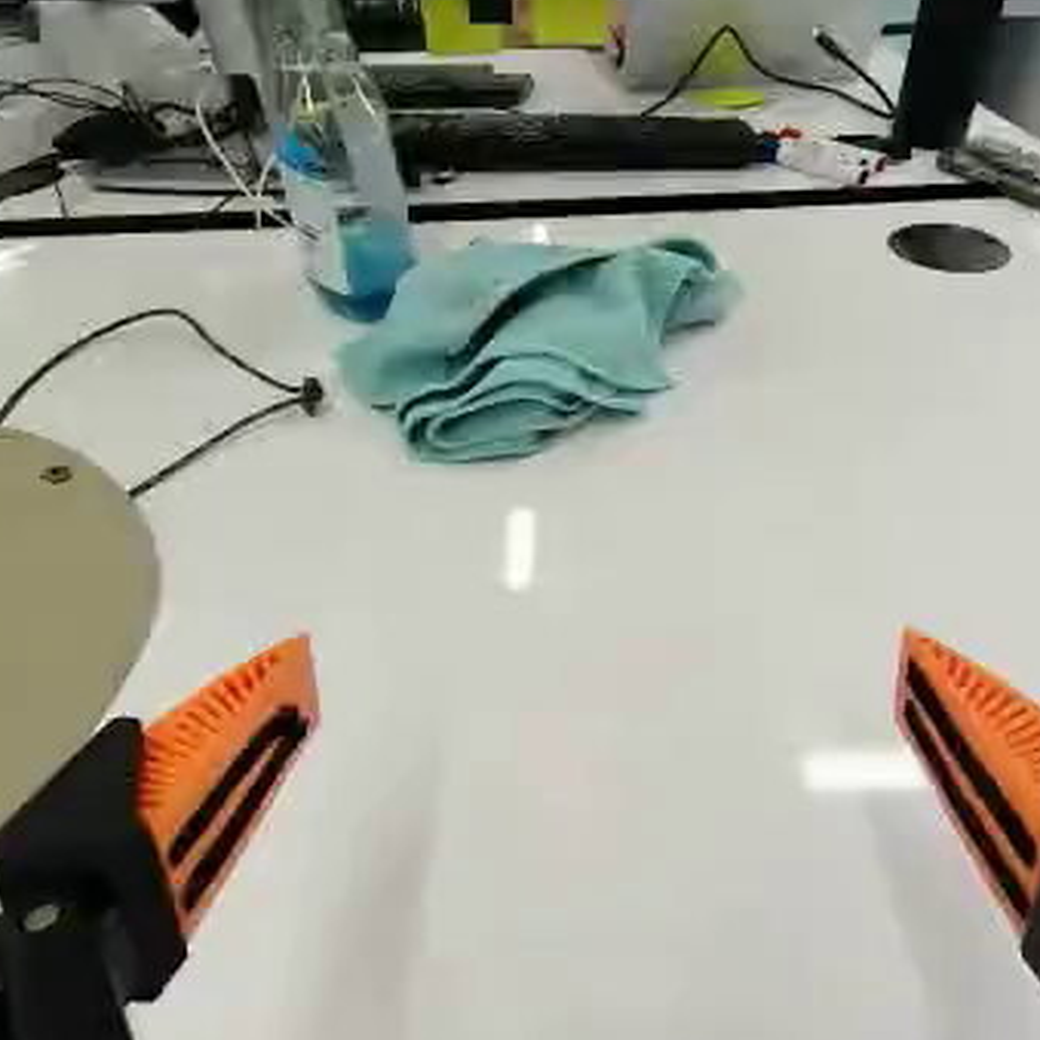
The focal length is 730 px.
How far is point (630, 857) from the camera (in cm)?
23.1
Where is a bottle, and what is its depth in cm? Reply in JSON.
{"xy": [326, 105], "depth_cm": 42.1}
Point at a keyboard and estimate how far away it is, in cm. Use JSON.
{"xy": [434, 142], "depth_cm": 68.8}
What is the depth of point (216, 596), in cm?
31.6
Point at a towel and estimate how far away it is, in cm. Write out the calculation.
Location: (501, 345)
Endpoints: (338, 354), (660, 349)
Apparent size = √((660 − 338)² + (354 − 349)²) = 322 px
Actual size ≈ 18.9 cm
Depth = focal length × actual size ÷ apparent size = 730 × 18.9 ÷ 322 = 42.8 cm
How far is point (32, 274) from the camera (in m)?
0.561
